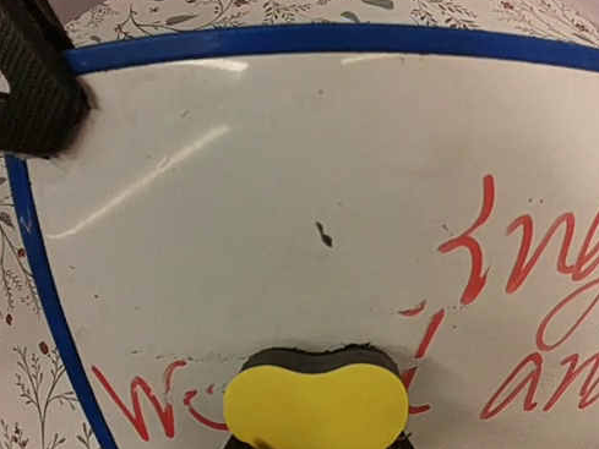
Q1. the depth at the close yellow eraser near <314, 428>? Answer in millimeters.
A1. ~79 millimetres.

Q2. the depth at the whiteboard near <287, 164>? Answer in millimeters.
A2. ~81 millimetres.

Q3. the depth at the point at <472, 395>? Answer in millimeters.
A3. ~103 millimetres.

